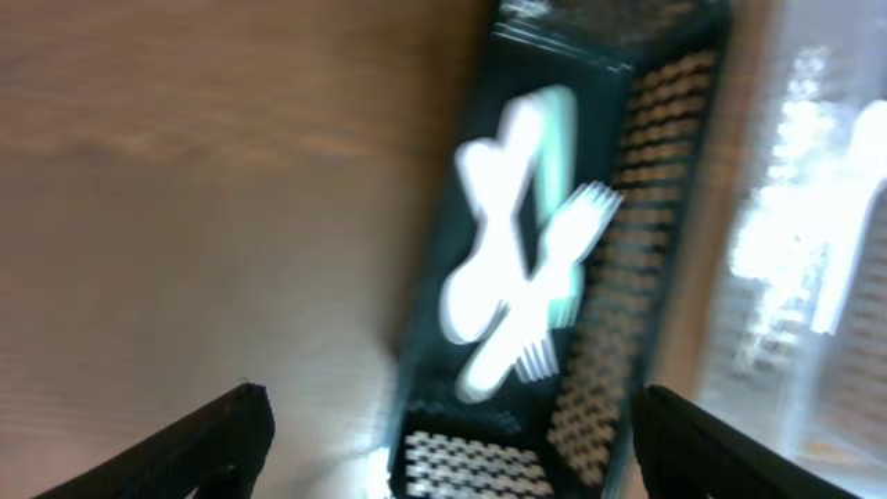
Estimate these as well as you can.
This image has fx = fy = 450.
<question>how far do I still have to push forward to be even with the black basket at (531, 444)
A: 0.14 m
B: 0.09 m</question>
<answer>A: 0.14 m</answer>
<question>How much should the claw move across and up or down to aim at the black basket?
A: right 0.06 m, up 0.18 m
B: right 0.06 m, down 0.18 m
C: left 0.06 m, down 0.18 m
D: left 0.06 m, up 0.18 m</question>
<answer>B: right 0.06 m, down 0.18 m</answer>
